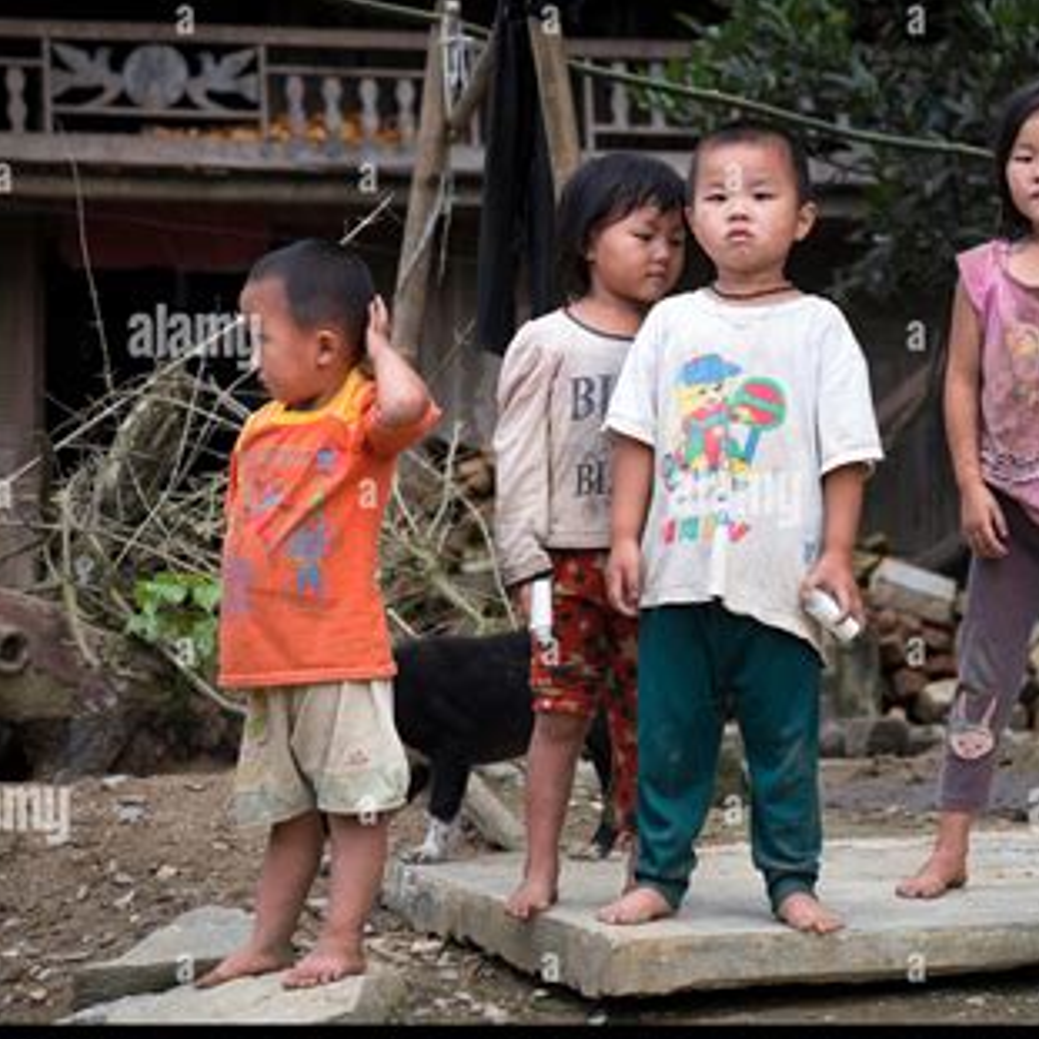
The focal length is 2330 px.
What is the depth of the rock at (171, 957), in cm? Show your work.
Endpoints: (73, 1008), (249, 914)
Actual size ≈ 39.7 cm
Size in pixels = sqrt((249 - 73)^2 + (1008 - 914)^2) = 200 px
Depth = focal length * actual size / size in pixels = 2330 * 39.7 / 200 = 462.5 cm
